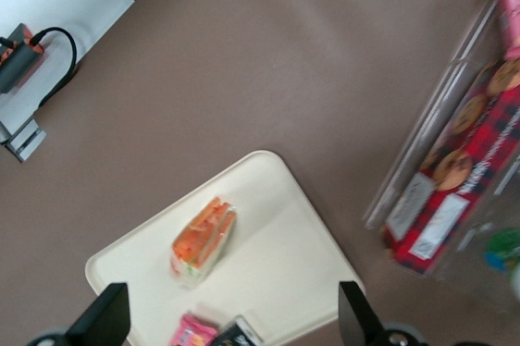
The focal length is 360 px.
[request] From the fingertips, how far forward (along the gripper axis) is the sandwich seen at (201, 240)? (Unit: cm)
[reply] 29.0 cm
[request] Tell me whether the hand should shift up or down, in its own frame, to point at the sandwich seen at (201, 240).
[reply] down
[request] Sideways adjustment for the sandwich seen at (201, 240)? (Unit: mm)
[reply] 66 mm left
